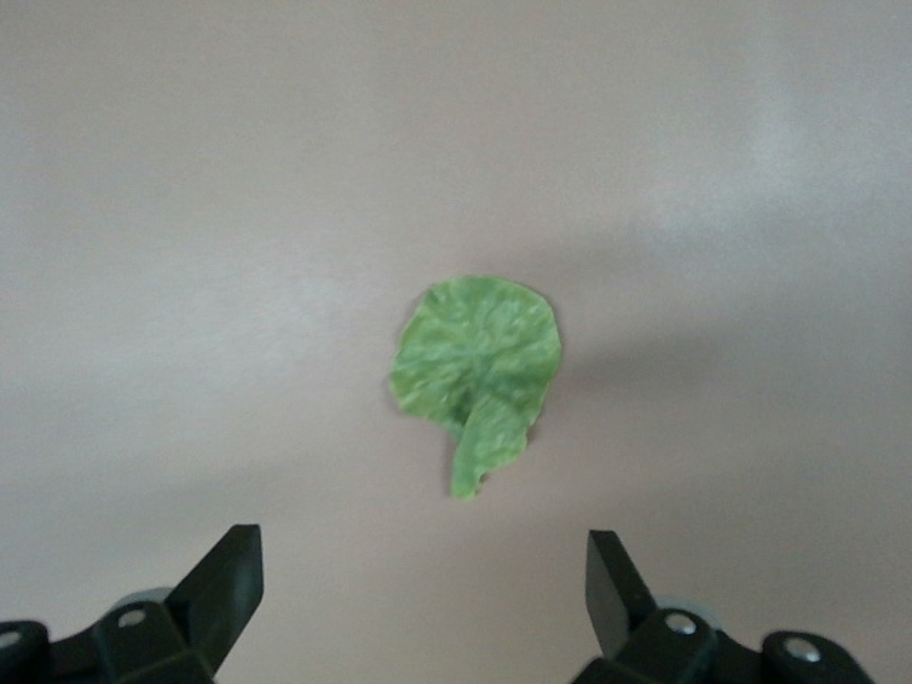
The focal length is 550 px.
lateral delta fingertips to the crinkled green lettuce at pixel (476, 362)
A) 2.1 cm left
B) 2.1 cm right
Answer:
B) 2.1 cm right
In the picture from the camera on the wrist, what's the up/down difference between the crinkled green lettuce at pixel (476, 362) and the gripper's direction line?
A) 3.5 cm up
B) 3.5 cm down
Answer:
A) 3.5 cm up
From this vantage point, how far off is the crinkled green lettuce at pixel (476, 362)?
A) 67.1 cm
B) 36.6 cm
C) 20.0 cm
Answer:
B) 36.6 cm
